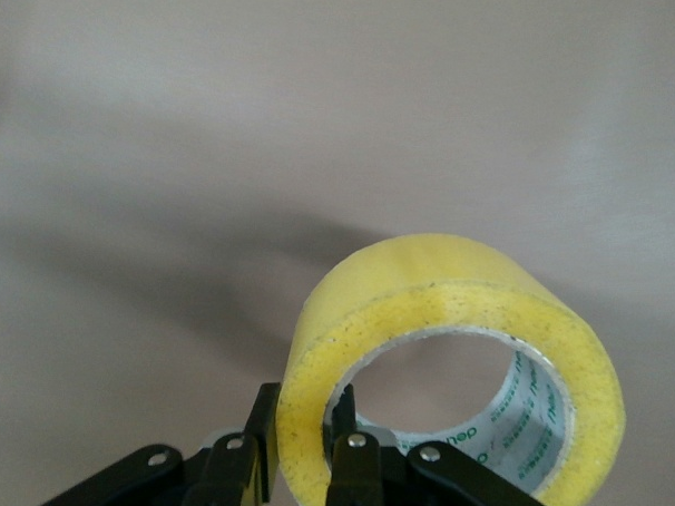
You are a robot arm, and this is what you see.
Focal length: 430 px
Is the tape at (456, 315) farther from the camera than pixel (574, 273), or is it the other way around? pixel (574, 273)
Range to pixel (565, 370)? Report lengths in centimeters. 12.8
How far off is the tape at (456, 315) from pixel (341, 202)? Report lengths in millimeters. 175
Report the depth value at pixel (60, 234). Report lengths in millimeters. 322
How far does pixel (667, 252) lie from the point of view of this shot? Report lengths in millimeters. 262
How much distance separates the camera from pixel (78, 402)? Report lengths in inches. 13.0
